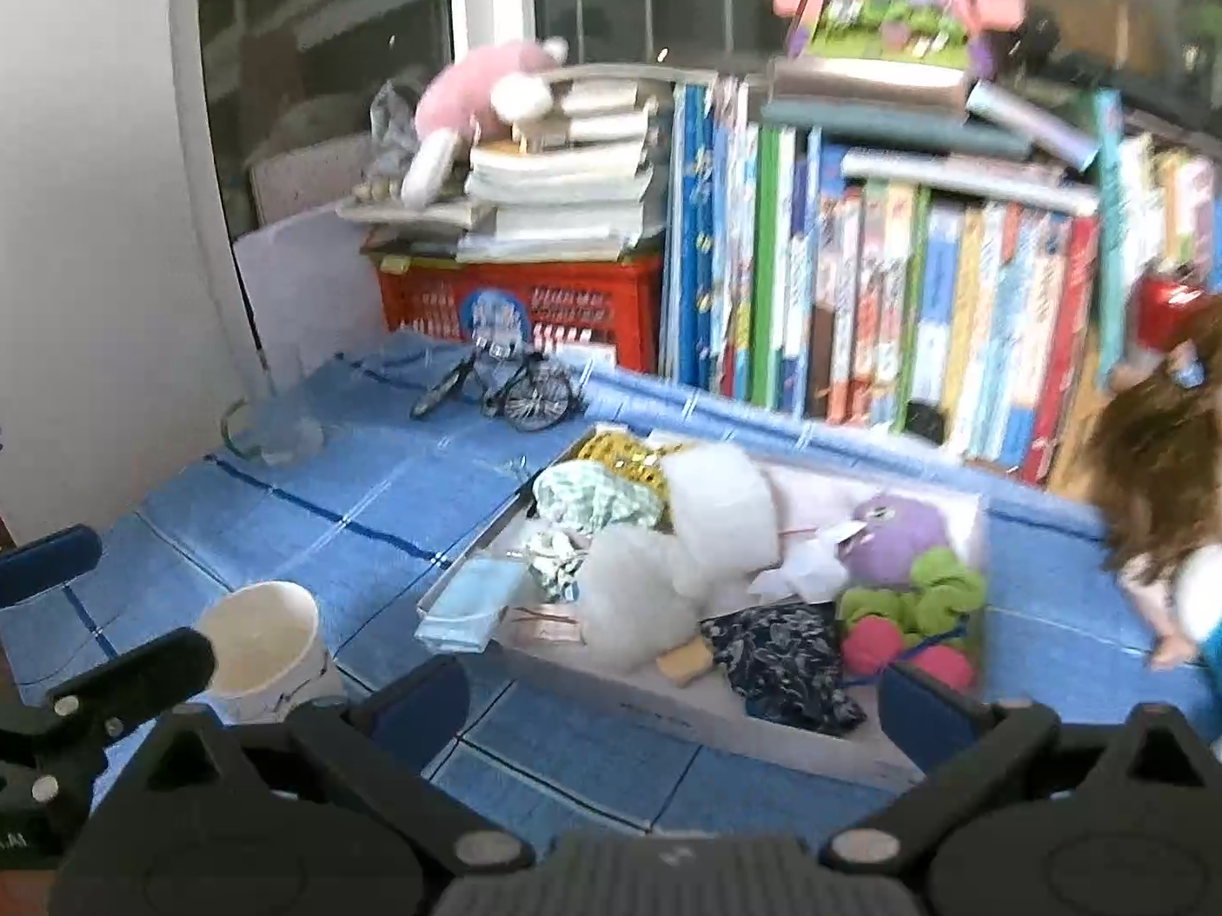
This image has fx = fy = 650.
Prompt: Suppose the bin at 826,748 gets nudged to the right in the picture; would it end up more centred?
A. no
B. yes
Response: A

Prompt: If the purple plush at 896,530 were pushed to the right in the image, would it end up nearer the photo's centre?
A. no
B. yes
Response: A

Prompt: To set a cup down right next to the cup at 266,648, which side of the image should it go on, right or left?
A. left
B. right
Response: A

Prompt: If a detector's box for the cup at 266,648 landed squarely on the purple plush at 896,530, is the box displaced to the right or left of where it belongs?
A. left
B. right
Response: B

